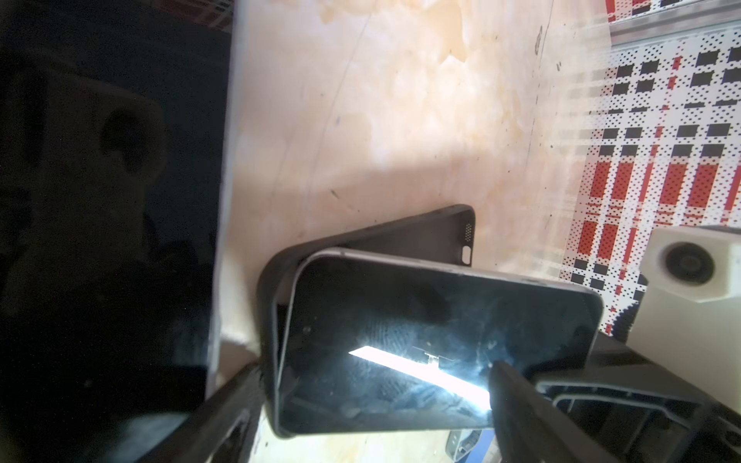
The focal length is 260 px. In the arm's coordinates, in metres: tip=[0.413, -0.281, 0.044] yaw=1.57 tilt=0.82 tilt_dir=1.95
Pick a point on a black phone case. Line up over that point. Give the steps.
Black phone case: at (444, 227)
Going straight down, the gripper lands at: (358, 368)
Error right in the picture ≈ 0.083 m
Error up in the picture ≈ 0.038 m
Picture right, in the arm's axes = (cos(yaw), sin(yaw)) = (cos(1.57), sin(1.57)) = (0.001, 1.000)
Picture up, in the arm's axes = (-sin(yaw), cos(yaw)) = (-1.000, 0.001)
Move = error right · picture right + error up · picture up = 0.083 · (0.001, 1.000) + 0.038 · (-1.000, 0.001) = (-0.038, 0.083) m
Target = tip + move = (0.413, -0.281) + (-0.038, 0.083) = (0.375, -0.198) m
Length of the move = √((-0.038)² + 0.083²) = 0.091 m
Lined up before moving (within 0.02 m)? 0.091 ≥ 0.02, so no
